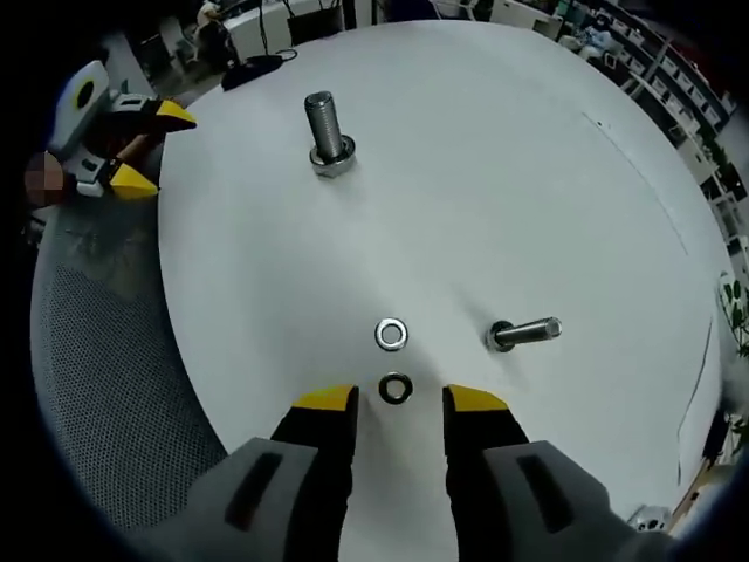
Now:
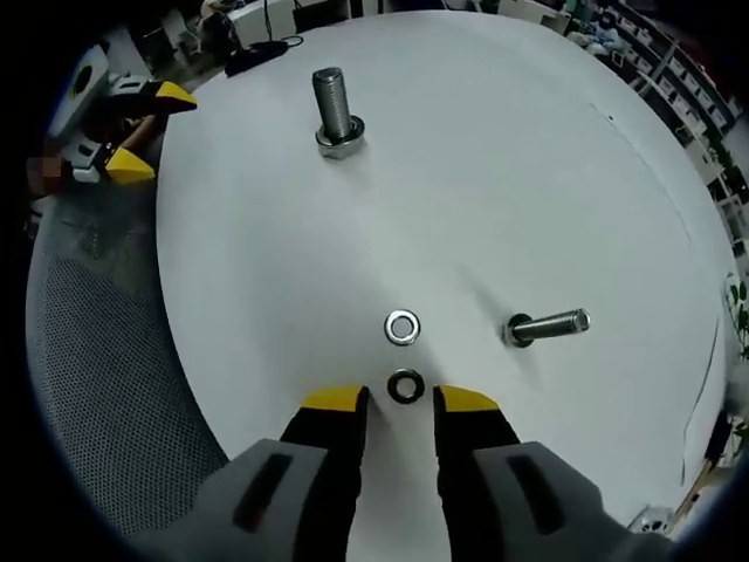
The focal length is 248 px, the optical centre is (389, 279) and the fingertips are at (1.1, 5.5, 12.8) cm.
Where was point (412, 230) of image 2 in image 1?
[402, 243]
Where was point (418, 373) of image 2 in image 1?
[407, 375]
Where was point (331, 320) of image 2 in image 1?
[327, 327]
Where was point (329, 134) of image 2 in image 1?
[322, 154]
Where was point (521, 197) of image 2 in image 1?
[508, 209]
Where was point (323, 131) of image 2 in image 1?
[316, 151]
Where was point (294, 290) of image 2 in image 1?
[292, 300]
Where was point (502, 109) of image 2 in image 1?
[491, 121]
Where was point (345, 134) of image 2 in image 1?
[337, 153]
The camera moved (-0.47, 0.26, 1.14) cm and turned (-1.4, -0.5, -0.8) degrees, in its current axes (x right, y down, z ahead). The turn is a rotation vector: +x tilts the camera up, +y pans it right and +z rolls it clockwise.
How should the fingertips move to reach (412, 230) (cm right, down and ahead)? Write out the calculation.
Match in image 1: (402, 243)
Lens distortion: small
With the camera's turn undone = (402, 243) rotated by (1.4, 0.5, 0.8) degrees = (405, 237)
Shift in x = 405 - 412 = -7 px, too small to triangulate
Depth ≈ 14.7 cm
Right of the camera = (x - centre x) · depth / focal length = (412 - 389) · 14.7 / 248 = 1.4 cm
Down from the camera = (y - centre y) · depth / focal length = (230 - 279) · 14.7 / 248 = -2.9 cm
Offset = (right, down, depth) - fingertips = (1.4, -2.9, 14.7) - (1.1, 5.5, 12.8) = (0.3, -8.4, 1.9) cm
Between the fingers? no
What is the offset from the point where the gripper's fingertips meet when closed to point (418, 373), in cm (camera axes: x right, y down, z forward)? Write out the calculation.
Match in image 1: (407, 375)
Lens distortion: too large to triangulate
Depth ≈ 12.5 cm
Right of the camera ≈ 1.6 cm
Down from the camera ≈ 5.0 cm
Offset = (right, down, depth) - fingertips = (1.6, 5.0, 12.5) - (1.1, 5.5, 12.8) = (0.5, -0.5, -0.3) cm
Between the fingers? yes
